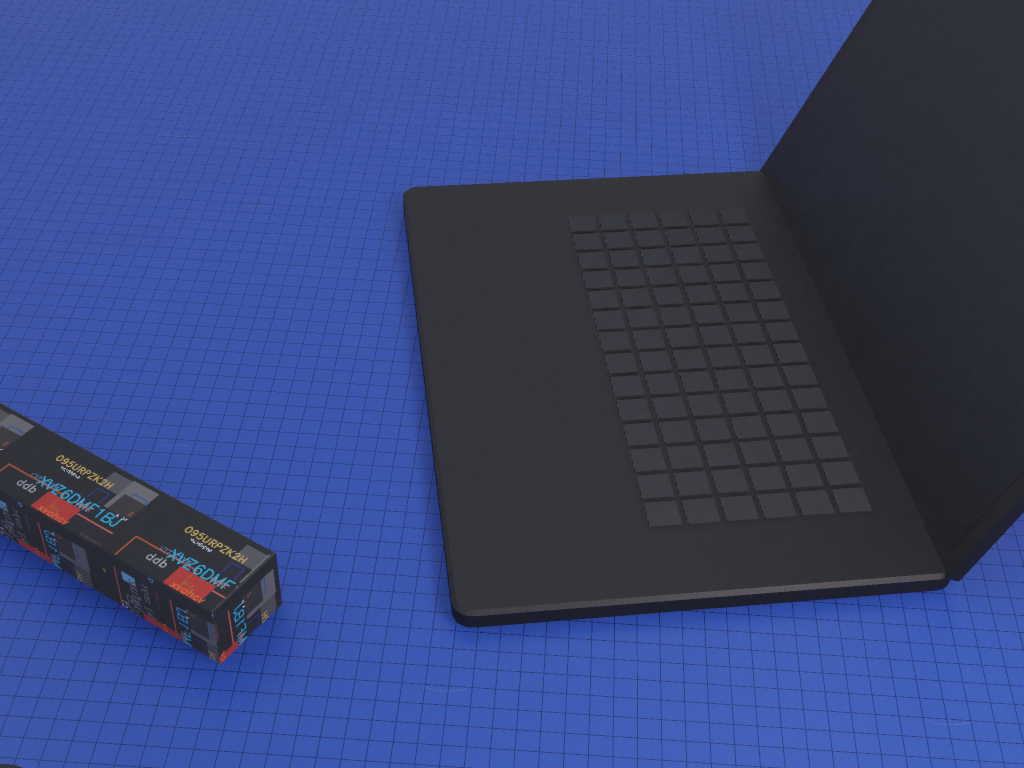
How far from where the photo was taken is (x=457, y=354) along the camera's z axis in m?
0.803

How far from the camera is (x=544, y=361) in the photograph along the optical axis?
80.1cm

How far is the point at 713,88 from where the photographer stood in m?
1.054

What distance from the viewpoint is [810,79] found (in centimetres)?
106.7

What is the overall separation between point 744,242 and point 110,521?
41.9 centimetres

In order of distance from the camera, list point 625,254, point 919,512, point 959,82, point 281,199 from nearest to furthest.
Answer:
point 919,512 → point 959,82 → point 625,254 → point 281,199

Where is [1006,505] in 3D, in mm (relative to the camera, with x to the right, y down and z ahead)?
(224, 55, 666)

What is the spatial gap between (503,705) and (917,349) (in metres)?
0.287

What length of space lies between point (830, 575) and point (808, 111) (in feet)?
1.138

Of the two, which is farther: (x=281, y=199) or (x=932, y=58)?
(x=281, y=199)

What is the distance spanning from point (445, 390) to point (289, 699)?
203 millimetres

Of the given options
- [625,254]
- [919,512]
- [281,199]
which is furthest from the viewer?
[281,199]

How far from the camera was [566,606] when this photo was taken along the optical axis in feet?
2.204

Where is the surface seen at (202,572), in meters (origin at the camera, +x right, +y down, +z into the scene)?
(-0.137, 0.083, 0.648)

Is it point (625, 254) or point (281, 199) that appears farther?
point (281, 199)

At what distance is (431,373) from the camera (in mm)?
791

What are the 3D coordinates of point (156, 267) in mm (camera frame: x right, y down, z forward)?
(-212, -69, 876)

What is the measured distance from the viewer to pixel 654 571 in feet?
2.256

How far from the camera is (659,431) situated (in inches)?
29.94

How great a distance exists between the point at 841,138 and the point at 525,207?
0.195 metres

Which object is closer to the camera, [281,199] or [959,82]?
[959,82]

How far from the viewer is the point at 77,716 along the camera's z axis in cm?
63.2

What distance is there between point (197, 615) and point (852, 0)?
30.61 inches
